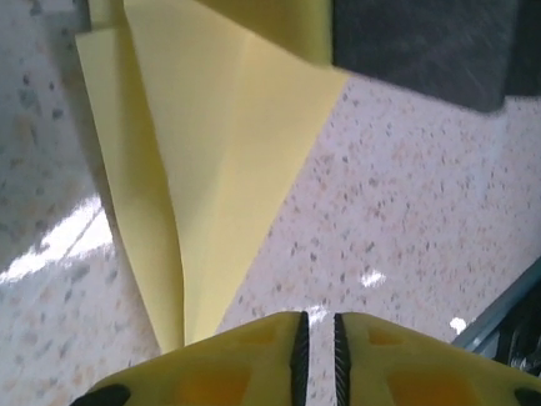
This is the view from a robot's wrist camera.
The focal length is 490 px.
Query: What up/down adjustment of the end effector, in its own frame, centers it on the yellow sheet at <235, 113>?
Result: Move the gripper 23 millimeters up.
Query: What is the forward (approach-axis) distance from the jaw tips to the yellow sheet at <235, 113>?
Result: Looks like 56 millimeters.
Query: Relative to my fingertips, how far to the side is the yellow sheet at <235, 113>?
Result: Best guess: 24 millimeters left.
